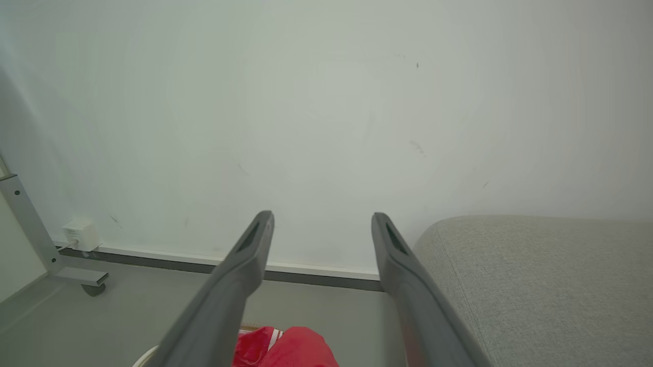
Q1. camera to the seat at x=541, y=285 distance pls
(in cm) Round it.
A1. ~28 centimetres.

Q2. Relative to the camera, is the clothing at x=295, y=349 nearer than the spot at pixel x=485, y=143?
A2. Yes.

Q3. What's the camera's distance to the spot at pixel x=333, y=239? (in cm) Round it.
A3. ~70 centimetres.

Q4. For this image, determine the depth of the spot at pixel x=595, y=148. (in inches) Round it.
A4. ~19 inches.

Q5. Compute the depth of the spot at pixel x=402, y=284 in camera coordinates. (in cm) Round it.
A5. ~8 centimetres.

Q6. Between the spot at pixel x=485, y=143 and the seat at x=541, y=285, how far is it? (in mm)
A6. ~342 millimetres.

